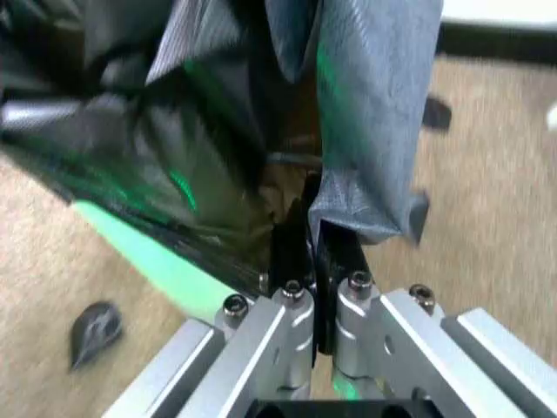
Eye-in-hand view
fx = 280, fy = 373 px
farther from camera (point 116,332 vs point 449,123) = point 449,123
